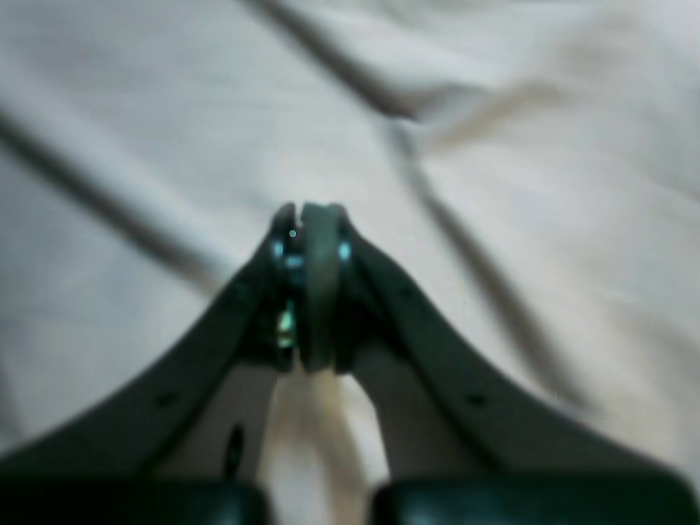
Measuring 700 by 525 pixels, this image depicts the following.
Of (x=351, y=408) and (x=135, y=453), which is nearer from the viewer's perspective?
(x=135, y=453)

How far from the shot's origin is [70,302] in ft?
0.529

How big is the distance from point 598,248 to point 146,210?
0.188 metres

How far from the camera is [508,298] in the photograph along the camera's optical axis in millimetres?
166

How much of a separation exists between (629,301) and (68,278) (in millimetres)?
234

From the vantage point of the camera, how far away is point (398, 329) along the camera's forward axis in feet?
0.244

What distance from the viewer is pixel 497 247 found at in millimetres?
167

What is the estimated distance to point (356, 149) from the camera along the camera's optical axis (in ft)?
0.551

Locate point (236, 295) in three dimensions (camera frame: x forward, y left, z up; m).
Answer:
(0.083, 0.024, -0.007)

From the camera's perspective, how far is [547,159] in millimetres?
169

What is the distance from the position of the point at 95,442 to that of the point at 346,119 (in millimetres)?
150

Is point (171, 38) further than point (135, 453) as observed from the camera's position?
Yes

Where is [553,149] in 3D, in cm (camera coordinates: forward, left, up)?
(17.0, -8.3, 4.7)

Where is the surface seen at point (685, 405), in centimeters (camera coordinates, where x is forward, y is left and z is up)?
(17.1, -13.8, -5.9)

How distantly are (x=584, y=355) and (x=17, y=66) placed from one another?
0.266 metres

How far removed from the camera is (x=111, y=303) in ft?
0.534

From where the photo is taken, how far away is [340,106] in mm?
169

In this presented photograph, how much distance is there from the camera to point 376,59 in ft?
0.549

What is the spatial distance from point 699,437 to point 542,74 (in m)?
0.163

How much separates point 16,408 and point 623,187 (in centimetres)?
26.9

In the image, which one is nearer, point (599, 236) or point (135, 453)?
point (135, 453)
